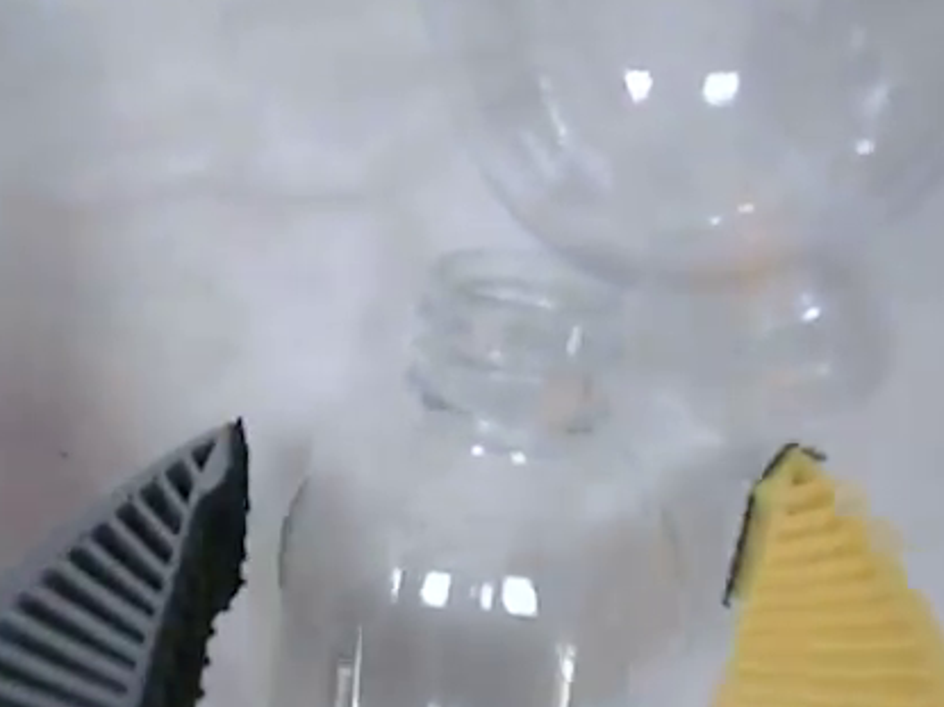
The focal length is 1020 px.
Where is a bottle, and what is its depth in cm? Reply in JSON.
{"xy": [485, 583], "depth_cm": 13.9}
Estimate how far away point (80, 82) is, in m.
0.13
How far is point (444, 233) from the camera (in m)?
0.13
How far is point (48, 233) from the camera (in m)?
0.13
